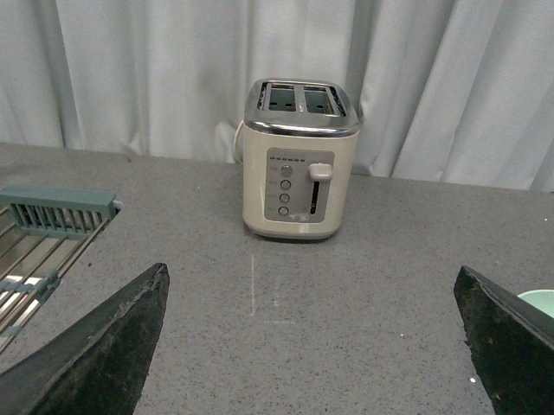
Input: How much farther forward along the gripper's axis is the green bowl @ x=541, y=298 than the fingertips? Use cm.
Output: Approx. 21.8 cm
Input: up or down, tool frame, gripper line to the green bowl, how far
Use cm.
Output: Down 22.1 cm
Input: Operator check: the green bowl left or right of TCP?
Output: Right
